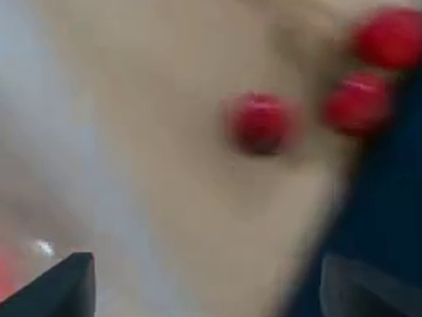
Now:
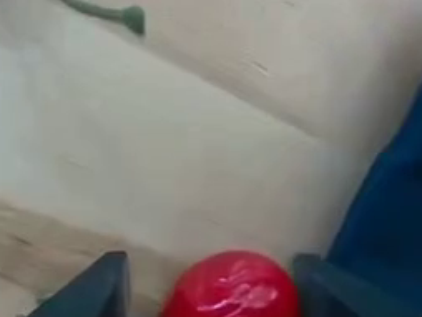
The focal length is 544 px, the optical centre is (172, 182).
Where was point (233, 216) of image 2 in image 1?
[367, 0]
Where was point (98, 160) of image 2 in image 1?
out of view
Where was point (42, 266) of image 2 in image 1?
[273, 9]
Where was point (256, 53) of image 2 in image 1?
out of view
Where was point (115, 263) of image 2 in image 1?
on the gripper
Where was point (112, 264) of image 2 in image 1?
on the gripper
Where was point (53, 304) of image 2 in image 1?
on the gripper
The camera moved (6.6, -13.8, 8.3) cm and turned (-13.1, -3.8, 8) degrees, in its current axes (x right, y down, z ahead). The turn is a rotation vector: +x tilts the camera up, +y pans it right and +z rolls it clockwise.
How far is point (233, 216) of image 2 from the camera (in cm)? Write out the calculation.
Match in image 1: (367, 0)
Lens distortion: small
Corrected for the turn = (367, 0) rotated by (13.1, 3.8, -8) degrees = (394, -194)
Disparity in y = -194 - 216 = -410 px
Pixels from centre = -194 - 182 = -376 px
Depth = (focal length · move down - pixels from centre · move ahead) / disparity = (544 · (-13.8) - (-376) · 8.3) / (-410) = (-7507.2 - (-3120.8)) / (-410) = -4386.4 / (-410) = 10.7 cm
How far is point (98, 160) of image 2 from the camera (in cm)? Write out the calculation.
Match in image 1: out of view, so can't triangulate
Depth by eye ≈ 10.2 cm
